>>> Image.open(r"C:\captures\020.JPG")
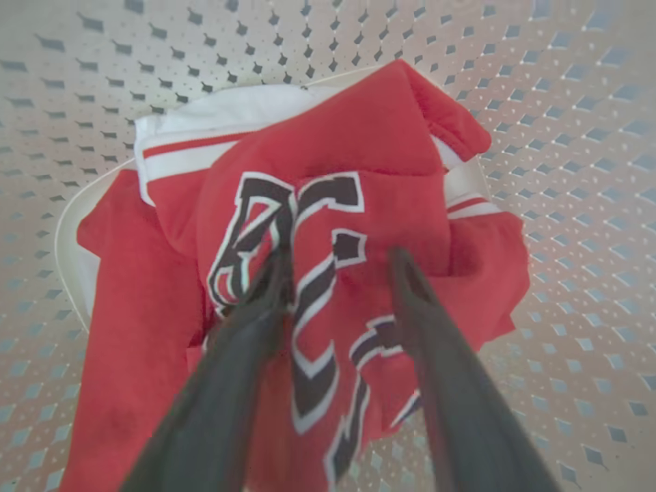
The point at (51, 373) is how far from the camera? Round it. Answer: 0.17 m
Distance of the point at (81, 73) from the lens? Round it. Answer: 0.12 m
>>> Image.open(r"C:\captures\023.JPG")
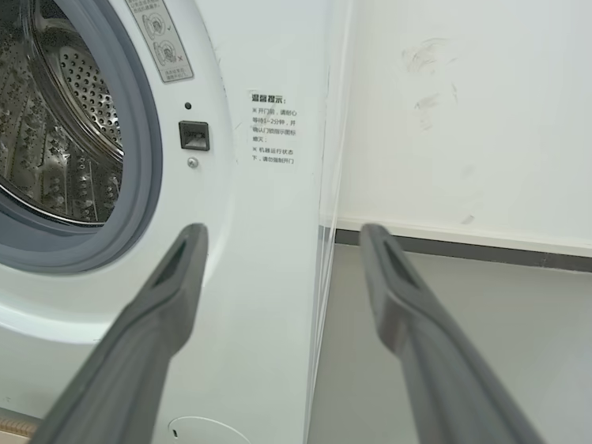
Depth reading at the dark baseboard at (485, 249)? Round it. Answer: 0.93 m
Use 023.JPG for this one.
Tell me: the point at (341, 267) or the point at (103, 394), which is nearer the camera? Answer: the point at (103, 394)
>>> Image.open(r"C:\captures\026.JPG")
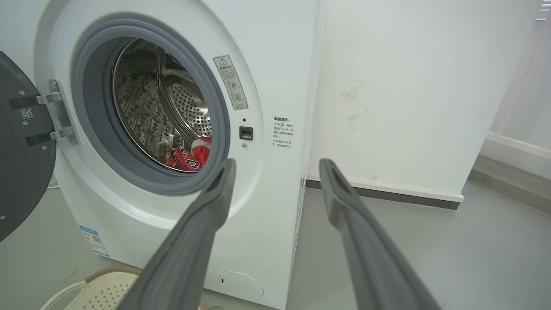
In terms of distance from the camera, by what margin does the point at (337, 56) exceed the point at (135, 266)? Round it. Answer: 0.18 m
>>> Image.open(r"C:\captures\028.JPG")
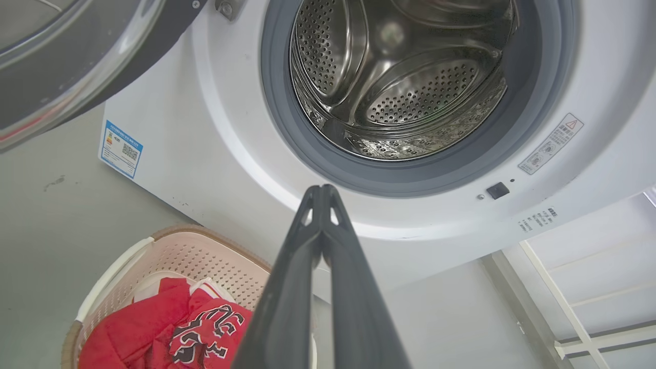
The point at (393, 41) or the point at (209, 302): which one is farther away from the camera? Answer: the point at (393, 41)
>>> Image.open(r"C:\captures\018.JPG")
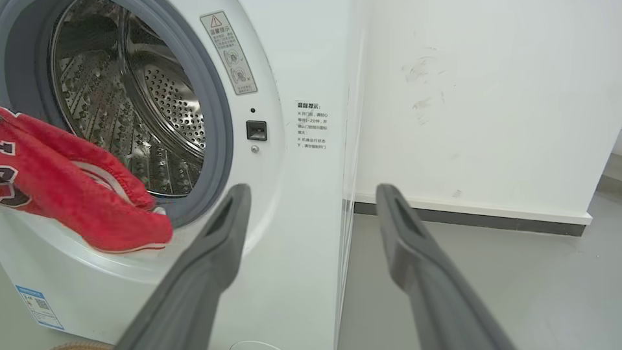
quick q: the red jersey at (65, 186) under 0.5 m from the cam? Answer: yes
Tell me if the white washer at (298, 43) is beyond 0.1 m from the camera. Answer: yes
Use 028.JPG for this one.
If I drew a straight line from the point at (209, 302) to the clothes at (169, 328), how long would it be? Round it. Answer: 0.06 m
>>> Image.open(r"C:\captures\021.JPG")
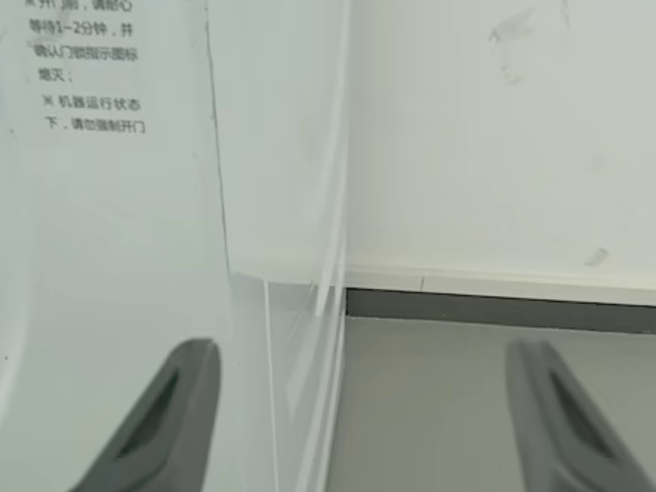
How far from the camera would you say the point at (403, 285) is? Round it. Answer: 0.91 m
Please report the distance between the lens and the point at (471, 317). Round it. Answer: 0.94 m
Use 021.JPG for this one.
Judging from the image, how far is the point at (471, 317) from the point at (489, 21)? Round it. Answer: 0.36 m
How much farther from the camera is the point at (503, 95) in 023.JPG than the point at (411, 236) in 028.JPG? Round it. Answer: 0.35 m
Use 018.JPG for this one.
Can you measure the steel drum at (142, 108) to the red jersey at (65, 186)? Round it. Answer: 0.58 m
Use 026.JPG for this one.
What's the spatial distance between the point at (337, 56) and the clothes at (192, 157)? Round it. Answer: 0.62 m
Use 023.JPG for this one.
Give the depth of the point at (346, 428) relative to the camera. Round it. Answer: 0.59 m
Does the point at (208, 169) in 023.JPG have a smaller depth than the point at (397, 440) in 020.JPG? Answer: no
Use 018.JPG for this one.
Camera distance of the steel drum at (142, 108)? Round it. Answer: 0.79 m
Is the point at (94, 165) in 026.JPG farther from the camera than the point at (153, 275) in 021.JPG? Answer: yes
